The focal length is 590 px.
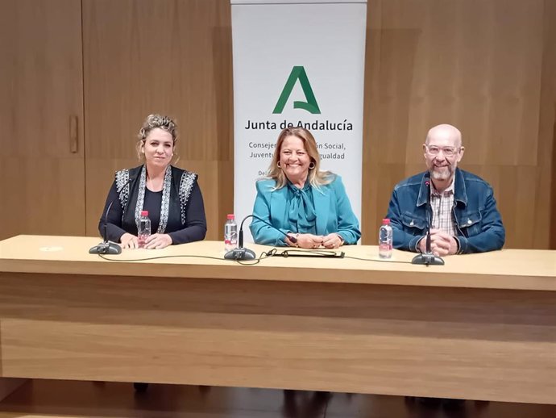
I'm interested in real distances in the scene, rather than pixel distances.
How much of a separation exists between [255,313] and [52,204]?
10.7 ft

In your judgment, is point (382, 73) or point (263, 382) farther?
point (382, 73)

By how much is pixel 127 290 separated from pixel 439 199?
158 centimetres

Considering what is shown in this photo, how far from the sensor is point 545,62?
451cm

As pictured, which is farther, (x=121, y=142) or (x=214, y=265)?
(x=121, y=142)

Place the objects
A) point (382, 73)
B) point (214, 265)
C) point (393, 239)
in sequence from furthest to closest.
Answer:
1. point (382, 73)
2. point (393, 239)
3. point (214, 265)

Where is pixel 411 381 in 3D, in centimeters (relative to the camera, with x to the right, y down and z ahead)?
(54, 70, 239)

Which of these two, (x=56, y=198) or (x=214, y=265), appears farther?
(x=56, y=198)

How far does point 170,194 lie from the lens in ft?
10.2

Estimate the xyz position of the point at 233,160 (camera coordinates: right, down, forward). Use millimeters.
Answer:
(-372, -399, 4918)

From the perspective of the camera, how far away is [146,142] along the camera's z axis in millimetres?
3092

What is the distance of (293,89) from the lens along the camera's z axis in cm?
417

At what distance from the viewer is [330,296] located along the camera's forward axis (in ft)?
7.91

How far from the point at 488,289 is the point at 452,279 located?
174 mm

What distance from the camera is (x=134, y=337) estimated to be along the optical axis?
8.19ft

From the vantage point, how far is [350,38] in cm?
409

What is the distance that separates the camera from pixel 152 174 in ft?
10.3

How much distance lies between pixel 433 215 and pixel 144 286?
1457 mm

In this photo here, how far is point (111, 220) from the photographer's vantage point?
312 centimetres

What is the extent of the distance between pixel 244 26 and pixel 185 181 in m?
1.52

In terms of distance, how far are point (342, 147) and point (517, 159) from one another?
1.52 m

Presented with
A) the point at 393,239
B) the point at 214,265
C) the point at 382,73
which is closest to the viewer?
the point at 214,265

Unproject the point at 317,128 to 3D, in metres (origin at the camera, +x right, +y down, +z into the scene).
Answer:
(0.27, -0.56, 4.14)
